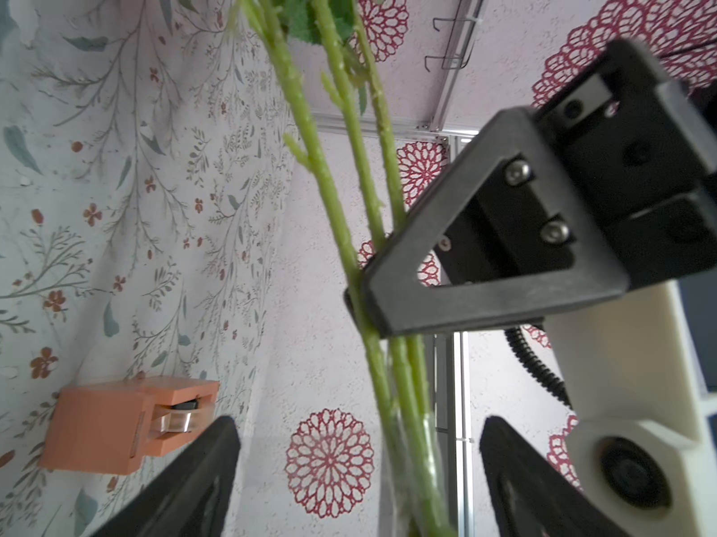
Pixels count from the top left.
Operator: Is the tool tip left of the orange dispenser seen at x=114, y=424? (Y/N)
Robot: N.
Operator: How far forward is the orange dispenser seen at x=114, y=424, measured from the fingertips along where the gripper points? Roughly is fine.
Robot: About 66 mm.
